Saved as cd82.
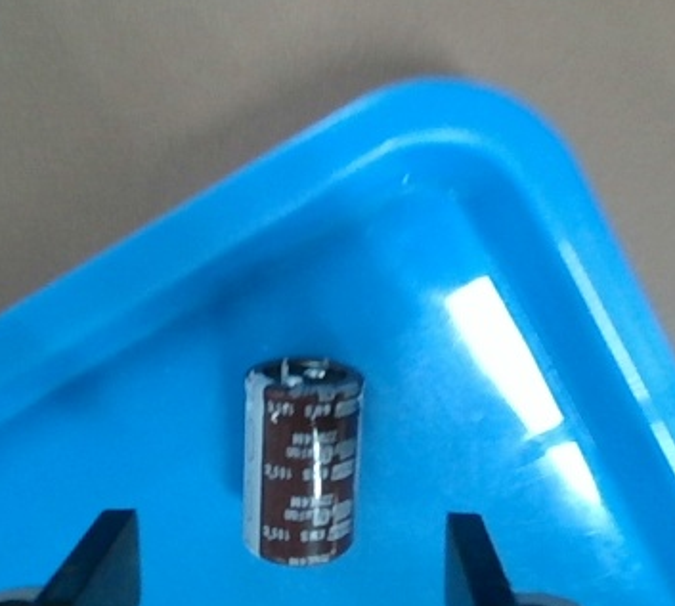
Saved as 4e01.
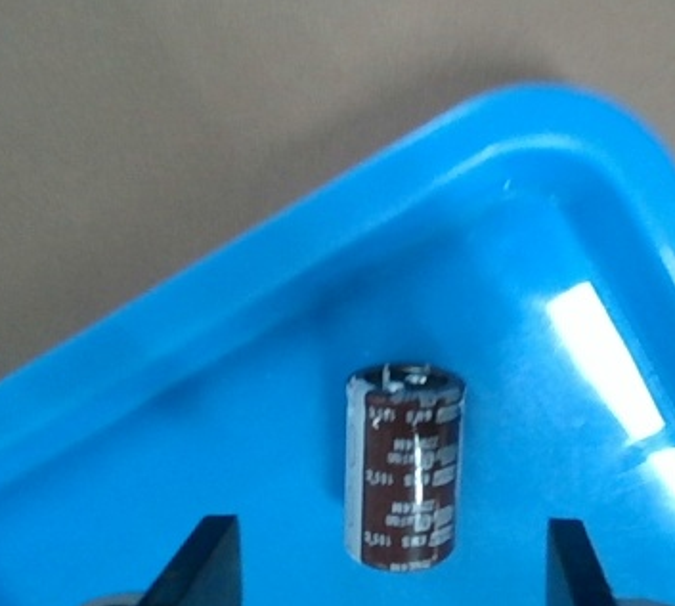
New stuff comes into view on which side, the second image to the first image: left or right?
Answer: right
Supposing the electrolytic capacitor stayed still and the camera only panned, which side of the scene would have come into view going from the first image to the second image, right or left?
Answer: left
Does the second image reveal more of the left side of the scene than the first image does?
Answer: yes
